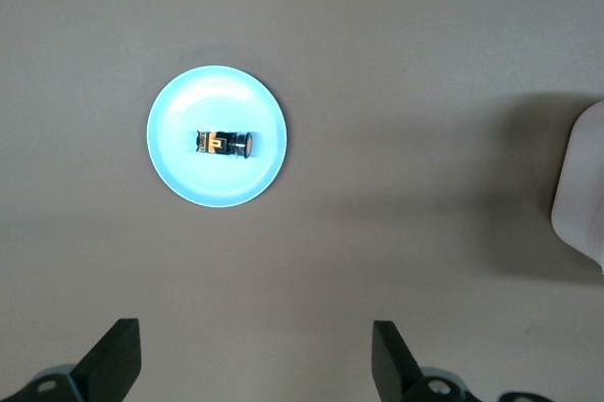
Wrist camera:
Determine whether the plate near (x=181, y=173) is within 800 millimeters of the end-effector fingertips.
yes

